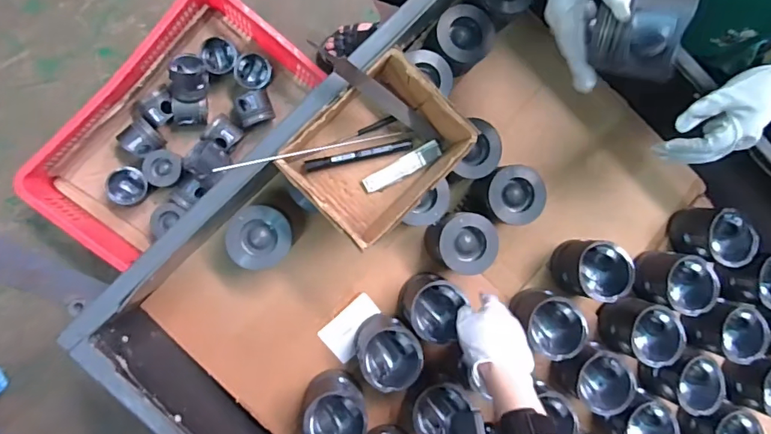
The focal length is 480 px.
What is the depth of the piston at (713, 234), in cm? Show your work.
Edges: (669, 220), (759, 248)
Physical span ≈ 14.9 cm
Span in pixels = sqrt((759 - 669)^2 + (248 - 220)^2) = 94 px
Depth = focal length * physical span / span in pixels = 480 * 14.9 / 94 = 76.1 cm
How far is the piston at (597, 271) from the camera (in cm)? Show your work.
Edges: (549, 271), (635, 271)
Physical span ≈ 13.0 cm
Span in pixels = 635 - 549 = 86 px
Depth = focal length * physical span / span in pixels = 480 * 13.0 / 86 = 72.6 cm
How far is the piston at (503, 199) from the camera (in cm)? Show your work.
Edges: (470, 195), (546, 195)
Physical span ≈ 11.1 cm
Span in pixels = 546 - 470 = 76 px
Depth = focal length * physical span / span in pixels = 480 * 11.1 / 76 = 70.1 cm
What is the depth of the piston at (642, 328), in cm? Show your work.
Edges: (598, 309), (685, 350)
Physical span ≈ 14.3 cm
Span in pixels = sqrt((685 - 598)^2 + (350 - 309)^2) = 96 px
Depth = focal length * physical span / span in pixels = 480 * 14.3 / 96 = 71.5 cm
